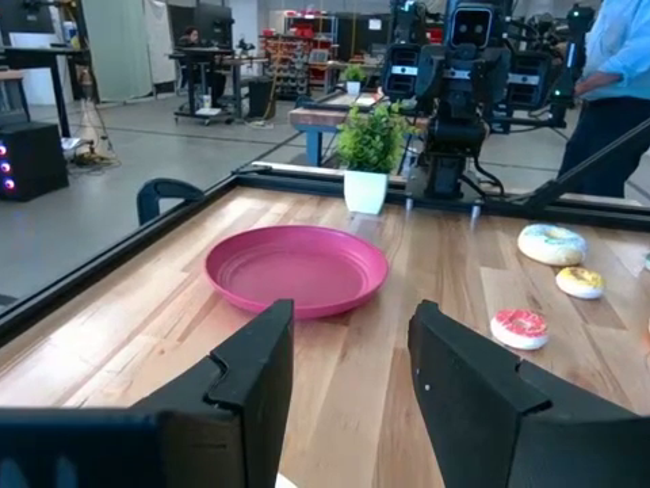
Give me the depth of the red plate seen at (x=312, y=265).
Answer:
Looks like 20.7 inches.
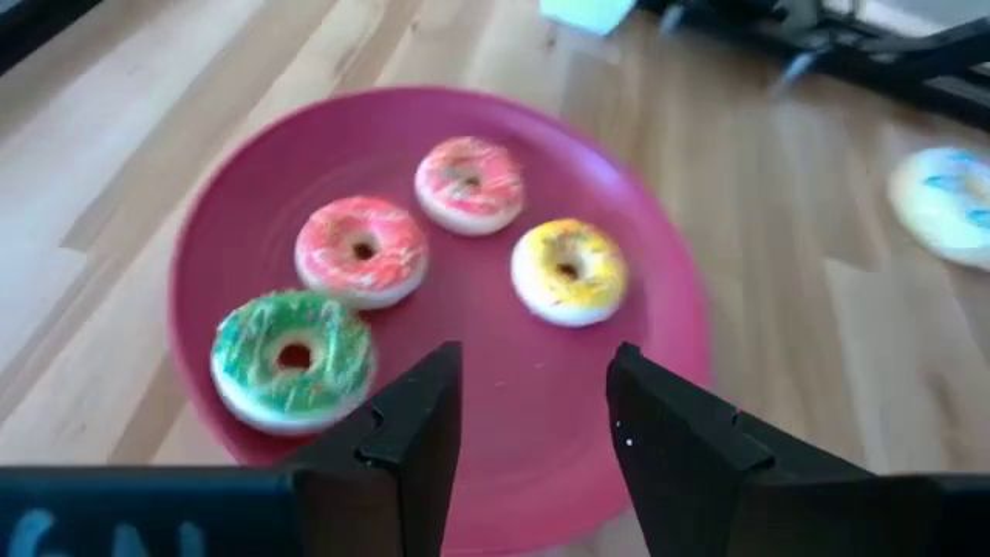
Give me the depth of the mint-iced donut seen at (x=294, y=353).
Answer:
Looks like 6.7 inches.
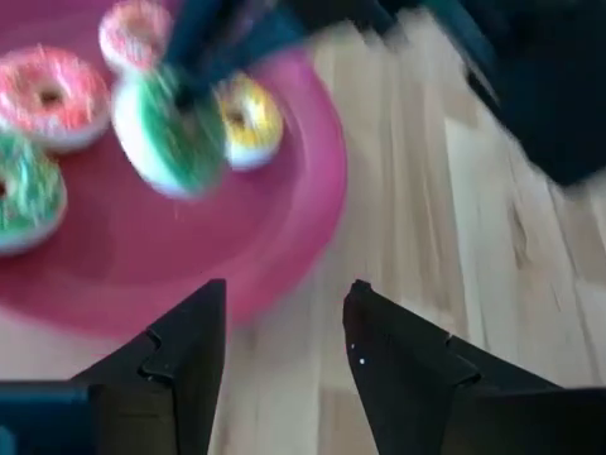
Give me the depth of the green donut seen at (x=186, y=137).
Answer:
Looks like 5.3 inches.
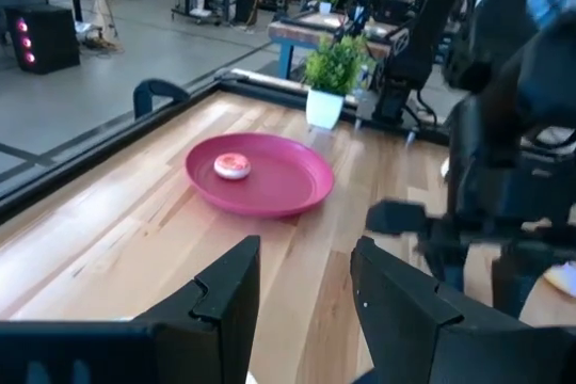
Give me the depth of the red plate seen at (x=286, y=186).
Answer:
Looks like 18.7 inches.
